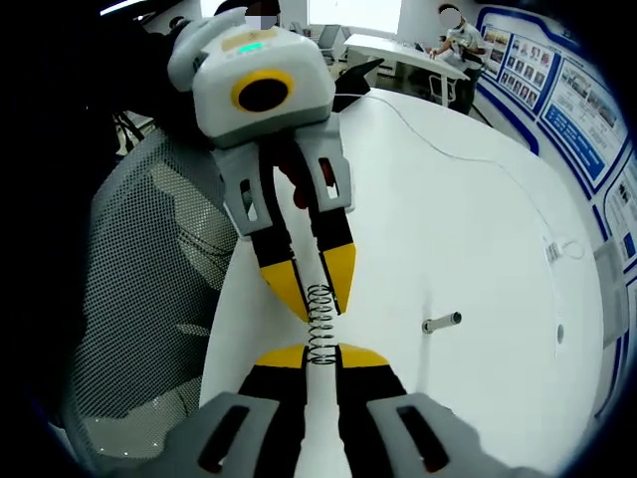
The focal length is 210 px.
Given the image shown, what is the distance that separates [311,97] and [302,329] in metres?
0.20

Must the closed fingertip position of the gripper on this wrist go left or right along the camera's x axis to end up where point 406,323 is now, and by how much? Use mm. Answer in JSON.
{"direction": "right", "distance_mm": 88}

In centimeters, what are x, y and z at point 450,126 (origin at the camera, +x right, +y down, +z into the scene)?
(34.2, -31.5, 41.8)

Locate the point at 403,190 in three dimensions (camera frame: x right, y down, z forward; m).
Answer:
(0.122, -0.081, 0.292)

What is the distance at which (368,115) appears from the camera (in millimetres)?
406

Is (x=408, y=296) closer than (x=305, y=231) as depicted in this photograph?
Yes

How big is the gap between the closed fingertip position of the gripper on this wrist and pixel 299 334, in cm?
8.4

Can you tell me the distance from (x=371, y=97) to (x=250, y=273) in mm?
551

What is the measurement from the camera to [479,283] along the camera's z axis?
0.22 meters

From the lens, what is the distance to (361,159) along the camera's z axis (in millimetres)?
322

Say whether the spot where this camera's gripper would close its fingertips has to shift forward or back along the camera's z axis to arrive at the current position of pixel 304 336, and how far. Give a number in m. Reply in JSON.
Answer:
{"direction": "forward", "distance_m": 0.073}

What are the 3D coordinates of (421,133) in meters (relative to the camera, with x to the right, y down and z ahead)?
(0.219, -0.245, 0.379)

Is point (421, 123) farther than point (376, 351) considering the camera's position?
Yes

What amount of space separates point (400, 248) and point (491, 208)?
22.6 centimetres

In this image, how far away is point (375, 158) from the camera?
1.064 feet

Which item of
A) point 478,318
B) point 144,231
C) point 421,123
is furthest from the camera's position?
point 421,123

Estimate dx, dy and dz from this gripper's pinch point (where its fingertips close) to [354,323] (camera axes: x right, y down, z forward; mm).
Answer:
(30, 19, 79)

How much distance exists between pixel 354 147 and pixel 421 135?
6.93 inches

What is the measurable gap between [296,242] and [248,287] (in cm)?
7.7

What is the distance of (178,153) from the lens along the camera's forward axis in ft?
0.60

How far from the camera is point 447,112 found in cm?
47.2

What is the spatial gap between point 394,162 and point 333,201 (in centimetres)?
25.7

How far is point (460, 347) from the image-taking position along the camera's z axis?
186mm

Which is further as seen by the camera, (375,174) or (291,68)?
(375,174)

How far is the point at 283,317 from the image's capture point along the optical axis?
20.7 centimetres

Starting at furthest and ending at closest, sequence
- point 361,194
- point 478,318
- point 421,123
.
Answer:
point 421,123 > point 361,194 > point 478,318

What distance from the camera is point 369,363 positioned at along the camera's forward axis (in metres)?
0.08
